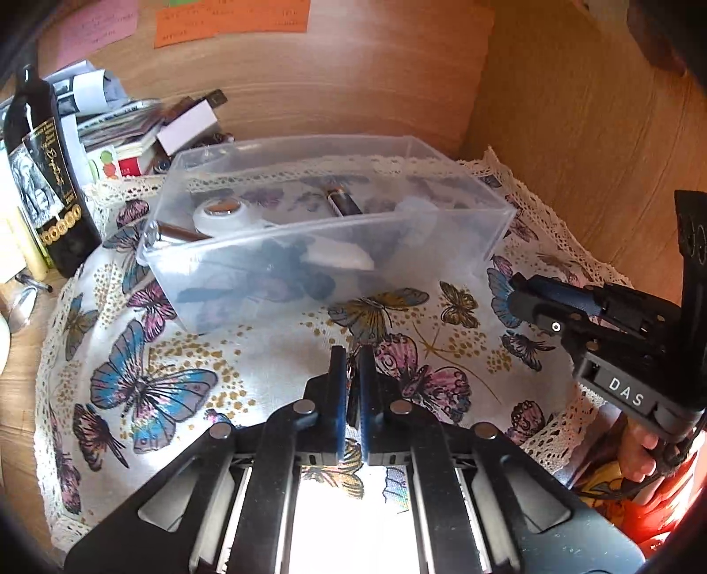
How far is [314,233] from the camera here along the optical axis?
13.3 centimetres

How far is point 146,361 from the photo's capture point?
0.432 ft

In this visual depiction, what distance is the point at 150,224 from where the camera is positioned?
102mm

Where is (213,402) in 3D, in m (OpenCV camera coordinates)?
(-0.079, 0.066, 0.128)

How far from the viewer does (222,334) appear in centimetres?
15.8

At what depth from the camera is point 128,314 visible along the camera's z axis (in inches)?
5.91

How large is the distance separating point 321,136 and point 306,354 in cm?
20.4

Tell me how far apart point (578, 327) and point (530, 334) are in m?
0.101

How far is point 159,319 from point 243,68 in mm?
324

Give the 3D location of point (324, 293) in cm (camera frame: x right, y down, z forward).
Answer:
(-1.9, 0.5, 17.7)

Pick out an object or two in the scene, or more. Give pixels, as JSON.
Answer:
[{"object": "clear plastic bin", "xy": [327, 230]}]

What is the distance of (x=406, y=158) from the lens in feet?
0.971

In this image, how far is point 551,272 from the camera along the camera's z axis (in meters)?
0.227

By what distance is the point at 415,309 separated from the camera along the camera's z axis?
0.636 ft

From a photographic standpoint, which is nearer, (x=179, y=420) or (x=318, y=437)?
(x=318, y=437)

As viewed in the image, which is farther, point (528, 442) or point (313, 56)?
point (313, 56)

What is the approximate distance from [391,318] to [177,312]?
0.460ft

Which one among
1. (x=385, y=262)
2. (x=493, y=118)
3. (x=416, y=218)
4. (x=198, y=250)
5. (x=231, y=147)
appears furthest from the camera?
(x=493, y=118)
